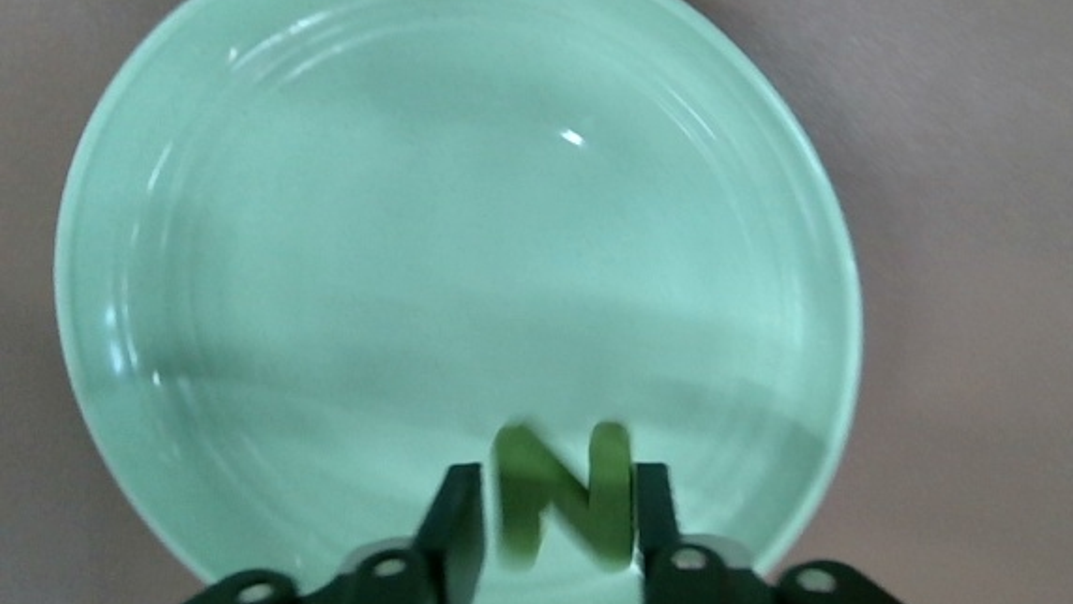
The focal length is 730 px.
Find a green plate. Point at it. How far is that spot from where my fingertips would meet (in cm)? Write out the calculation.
Where the fingertips would meet: at (557, 501), depth ≈ 16.4 cm
Green plate: at (432, 186), depth ≈ 18.5 cm
Forward = object depth - fingertip depth = 18.5 - 16.4 = 2.1 cm
Right of the fingertips ≈ -3.3 cm
Down from the fingertips ≈ -7.3 cm
Distance = √(forward² + right² + down²) = √(2.1² + (-3.3)² + (-7.3)²) = 8.3 cm
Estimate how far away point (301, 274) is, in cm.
19.2
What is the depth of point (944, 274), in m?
0.186
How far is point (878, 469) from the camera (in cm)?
20.0
